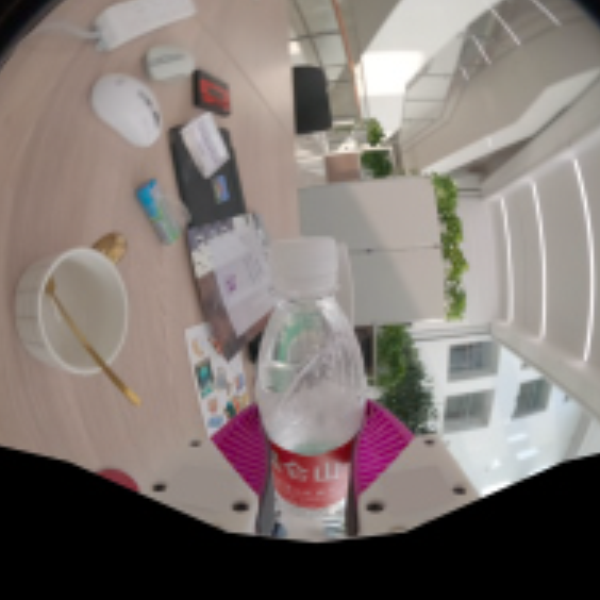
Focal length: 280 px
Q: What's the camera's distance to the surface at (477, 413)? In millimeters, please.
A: approx. 5113 mm
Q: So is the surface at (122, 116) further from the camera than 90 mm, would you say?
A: yep
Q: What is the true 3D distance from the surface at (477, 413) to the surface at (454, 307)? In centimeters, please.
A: approx. 436 cm
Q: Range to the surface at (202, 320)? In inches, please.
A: approx. 16 in
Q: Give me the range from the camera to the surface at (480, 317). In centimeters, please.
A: approx. 564 cm
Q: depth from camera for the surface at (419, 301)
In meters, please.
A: approx. 2.64 m
